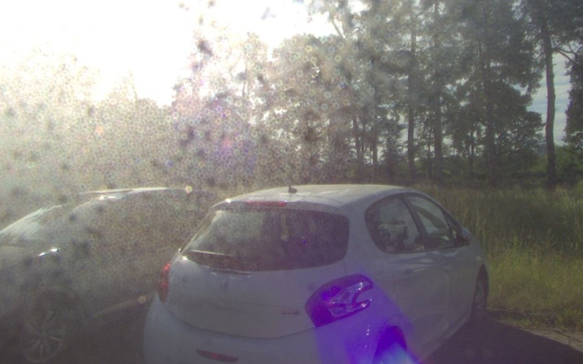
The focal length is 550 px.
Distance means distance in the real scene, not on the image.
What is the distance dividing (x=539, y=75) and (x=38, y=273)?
41.7m

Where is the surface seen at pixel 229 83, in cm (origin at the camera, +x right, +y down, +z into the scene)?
(-743, -1123, 6429)

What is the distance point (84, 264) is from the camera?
4854 mm

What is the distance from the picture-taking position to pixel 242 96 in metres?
62.2

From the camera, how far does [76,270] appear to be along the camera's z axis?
469 cm

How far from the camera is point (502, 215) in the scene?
9486 mm

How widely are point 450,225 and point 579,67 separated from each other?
142 feet

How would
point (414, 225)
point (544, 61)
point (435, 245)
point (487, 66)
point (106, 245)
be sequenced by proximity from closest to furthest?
point (414, 225)
point (435, 245)
point (106, 245)
point (544, 61)
point (487, 66)

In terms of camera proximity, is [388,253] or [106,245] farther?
[106,245]

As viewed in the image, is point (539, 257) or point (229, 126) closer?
point (539, 257)

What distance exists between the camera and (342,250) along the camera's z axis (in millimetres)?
3272

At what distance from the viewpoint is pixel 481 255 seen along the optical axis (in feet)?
17.7

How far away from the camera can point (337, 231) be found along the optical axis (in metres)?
3.39

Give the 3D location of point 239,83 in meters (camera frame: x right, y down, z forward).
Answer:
(-6.03, -10.83, 62.11)

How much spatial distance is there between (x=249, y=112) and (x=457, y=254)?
168 feet

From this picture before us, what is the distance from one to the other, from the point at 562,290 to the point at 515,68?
38518mm

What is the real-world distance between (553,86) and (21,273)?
44.4 metres

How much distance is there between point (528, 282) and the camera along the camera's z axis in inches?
262

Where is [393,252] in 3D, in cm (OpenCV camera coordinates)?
(67, 45, 362)

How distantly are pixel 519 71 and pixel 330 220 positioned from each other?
138 feet

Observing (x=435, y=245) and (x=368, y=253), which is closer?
(x=368, y=253)

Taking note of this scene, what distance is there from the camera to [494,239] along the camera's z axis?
927cm

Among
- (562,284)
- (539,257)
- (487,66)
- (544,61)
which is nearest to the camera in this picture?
(562,284)
